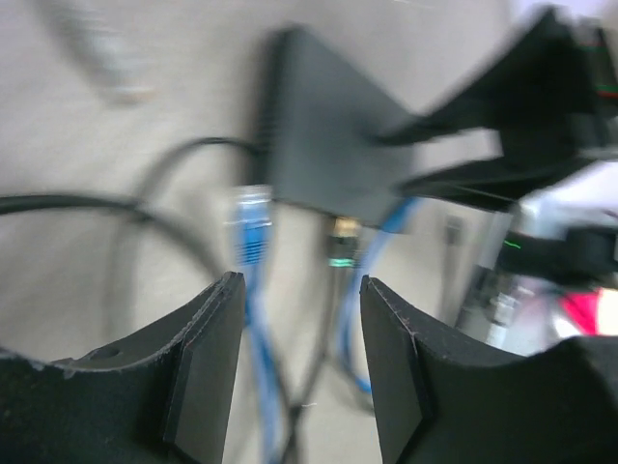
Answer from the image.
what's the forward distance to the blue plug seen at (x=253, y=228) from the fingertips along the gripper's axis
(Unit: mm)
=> 57 mm from the fingertips.
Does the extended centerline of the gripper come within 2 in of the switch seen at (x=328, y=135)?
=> Yes.
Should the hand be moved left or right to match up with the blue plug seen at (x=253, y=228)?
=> Should be left.
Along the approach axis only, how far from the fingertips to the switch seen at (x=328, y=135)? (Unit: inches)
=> I'd say 4.6 in.
